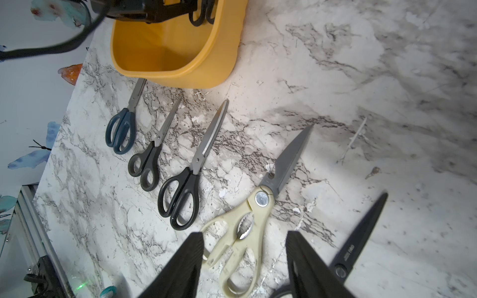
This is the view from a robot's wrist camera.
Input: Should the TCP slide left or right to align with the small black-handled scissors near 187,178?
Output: left
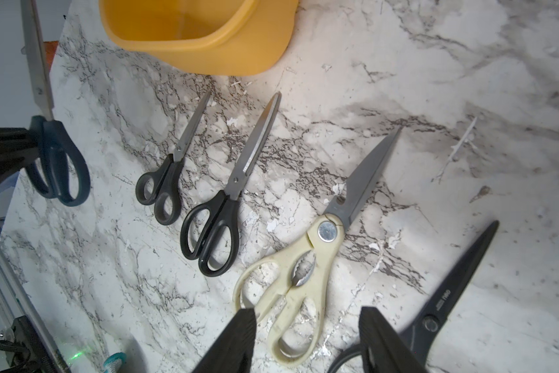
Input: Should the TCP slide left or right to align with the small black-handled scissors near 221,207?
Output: left
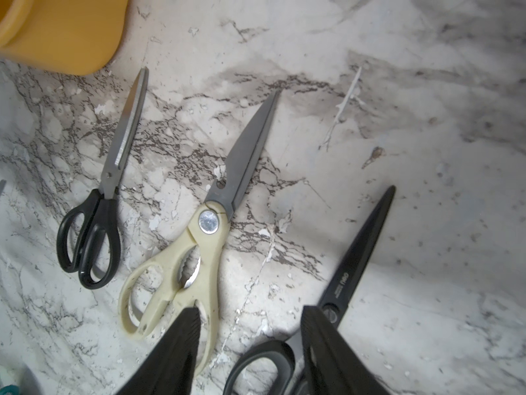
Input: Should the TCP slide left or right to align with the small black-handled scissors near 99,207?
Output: left
